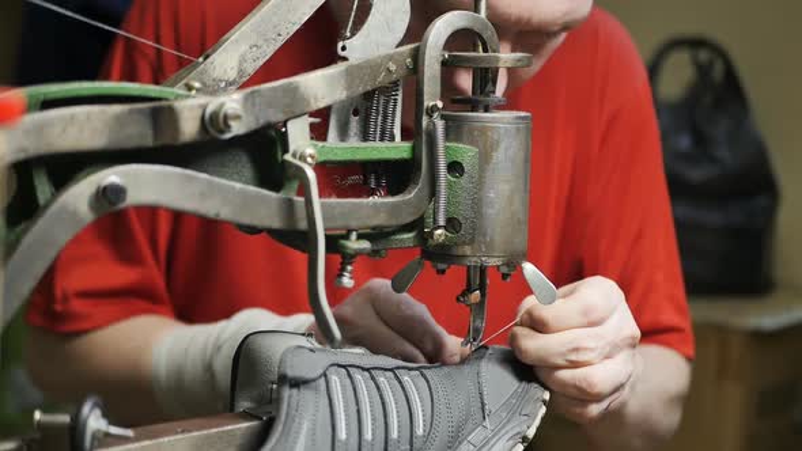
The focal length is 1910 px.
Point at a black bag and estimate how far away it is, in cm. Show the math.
Position in the image: (717, 174)
Opposite edges: (692, 38), (738, 291)
Apparent size = sqrt((738 - 692)^2 + (291 - 38)^2) = 257 px
Physical size: about 36.3 cm
Depth = focal length * physical size / apparent size = 1910 * 36.3 / 257 = 269.8 cm
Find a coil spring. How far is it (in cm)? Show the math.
Position in the image: (381, 131)
Opposite edges: (373, 196), (388, 84)
Apparent size = sqrt((388 - 373)^2 + (196 - 84)^2) = 113 px
Physical size: about 7.6 cm
Depth = focal length * physical size / apparent size = 1910 * 7.6 / 113 = 128.5 cm
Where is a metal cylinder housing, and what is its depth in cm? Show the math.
Position in the image: (491, 189)
Opposite edges: (485, 265), (499, 112)
Apparent size = sqrt((499 - 485)^2 + (265 - 112)^2) = 154 px
Physical size: about 10.4 cm
Depth = focal length * physical size / apparent size = 1910 * 10.4 / 154 = 129.0 cm
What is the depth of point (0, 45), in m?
2.665
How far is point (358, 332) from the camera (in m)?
1.435
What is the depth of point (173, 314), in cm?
172.6
